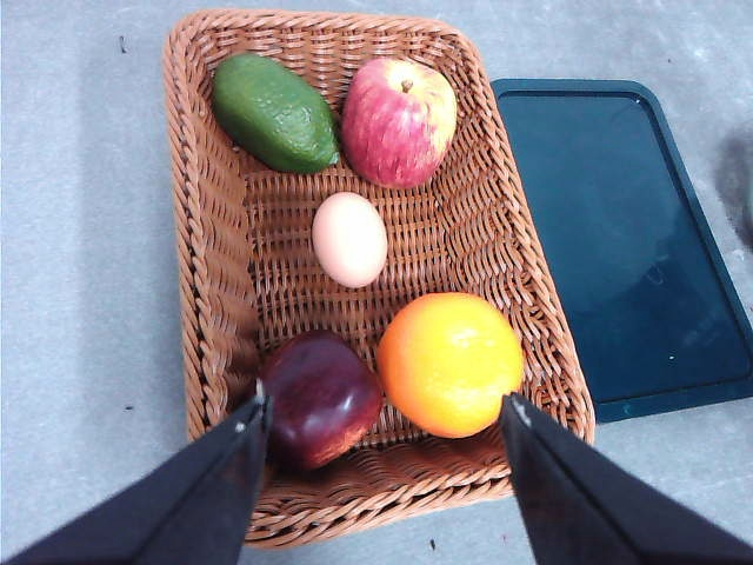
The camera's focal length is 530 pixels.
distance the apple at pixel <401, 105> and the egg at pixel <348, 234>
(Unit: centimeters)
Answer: The distance is about 8.0 cm.
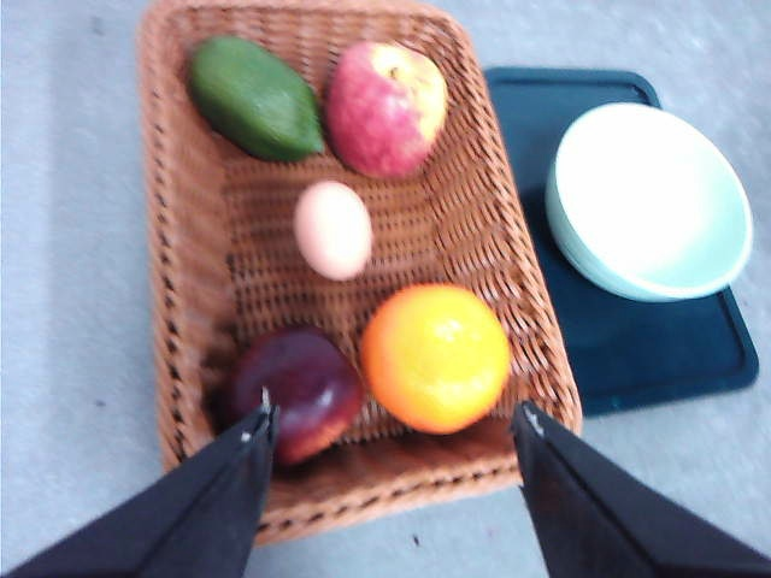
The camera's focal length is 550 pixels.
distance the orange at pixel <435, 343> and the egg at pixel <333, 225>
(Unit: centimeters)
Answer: The distance is about 8.7 cm.
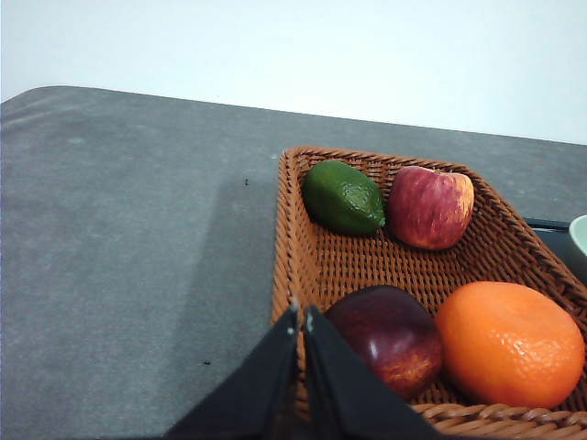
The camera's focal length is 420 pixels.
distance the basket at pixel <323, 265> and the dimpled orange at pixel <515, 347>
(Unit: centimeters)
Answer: The distance is about 15.9 cm.
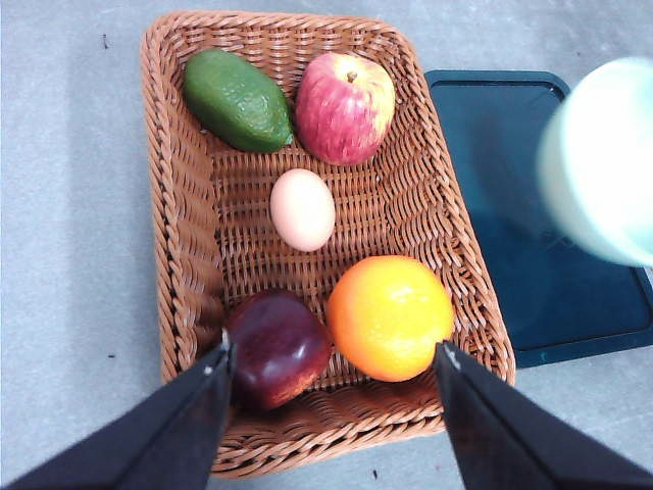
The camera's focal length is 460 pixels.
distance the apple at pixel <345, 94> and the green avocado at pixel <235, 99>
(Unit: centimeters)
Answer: The distance is about 7.3 cm.
